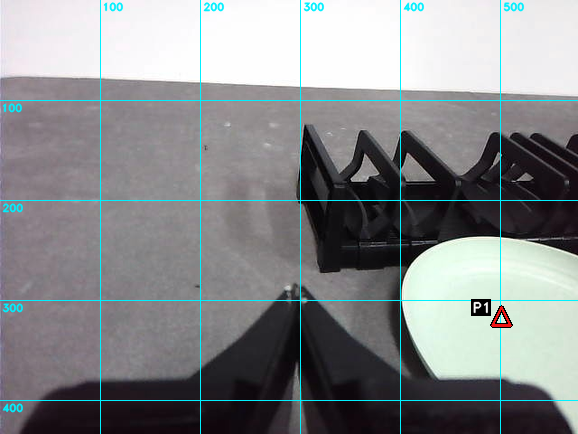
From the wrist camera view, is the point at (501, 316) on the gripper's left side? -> No.
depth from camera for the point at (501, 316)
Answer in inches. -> Looks like 11.9 inches.
